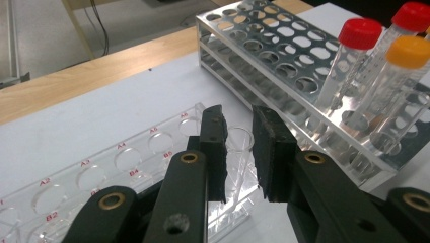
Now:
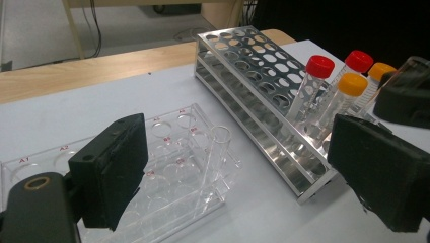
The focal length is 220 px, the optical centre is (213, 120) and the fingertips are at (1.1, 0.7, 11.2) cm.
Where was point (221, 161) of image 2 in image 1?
[241, 175]
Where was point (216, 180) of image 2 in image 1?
[240, 200]
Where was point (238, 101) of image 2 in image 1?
[253, 90]
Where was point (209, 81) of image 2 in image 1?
[217, 69]
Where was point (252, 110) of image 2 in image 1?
[270, 99]
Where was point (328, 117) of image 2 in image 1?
[373, 100]
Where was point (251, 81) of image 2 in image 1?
[265, 64]
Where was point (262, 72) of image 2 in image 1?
[278, 50]
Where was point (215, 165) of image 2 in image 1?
[234, 182]
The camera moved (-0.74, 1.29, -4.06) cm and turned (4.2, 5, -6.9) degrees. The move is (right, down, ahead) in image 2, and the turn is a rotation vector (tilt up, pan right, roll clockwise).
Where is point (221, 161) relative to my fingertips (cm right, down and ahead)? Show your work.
Same point in image 1: (241, 175)
Lens distortion: small
Corrected for the turn = (241, 175) rotated by (-4.2, -5, 6.9) degrees = (214, 194)
Parallax in y = 194 - 161 = 33 px
Pixels from centre = 194 - 120 = 74 px
Depth = (focal length · move down - pixels from centre · move ahead) / parallax = (220 · 1.29 - 74 · (-4.06)) / 33 = (283.8 - (-300.44)) / 33 = 584.24 / 33 = 17.7 cm
Right of the camera = (x - centre x) · depth / focal length = (221 - 213) · 17.7 / 220 = 0.6 cm
Down from the camera = (y - centre y) · depth / focal length = (161 - 120) · 17.7 / 220 = 3.3 cm
Offset = (right, down, depth) - fingertips = (0.6, 3.3, 17.7) - (1.1, 0.7, 11.2) = (-0.5, 2.6, 6.5) cm
Is that point where the fingertips would close? no
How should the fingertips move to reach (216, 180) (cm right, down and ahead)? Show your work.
Same point in image 1: (240, 200)
Lens distortion: small
Corrected for the turn = (240, 200) rotated by (-4.2, -5, 6.9) degrees = (210, 220)
Parallax in y = 220 - 180 = 40 px
Pixels from centre = 220 - 120 = 100 px
Depth = (focal length · move down - pixels from centre · move ahead) / parallax = (220 · 1.29 - 100 · (-4.06)) / 40 = (283.8 - (-406)) / 40 = 689.8 / 40 = 17.2 cm
Right of the camera = (x - centre x) · depth / focal length = (216 - 213) · 17.2 / 220 = 0.2 cm
Down from the camera = (y - centre y) · depth / focal length = (180 - 120) · 17.2 / 220 = 4.7 cm
Offset = (right, down, depth) - fingertips = (0.2, 4.7, 17.2) - (1.1, 0.7, 11.2) = (-0.9, 4.0, 6.0) cm
Is that point where the fingertips would close? no
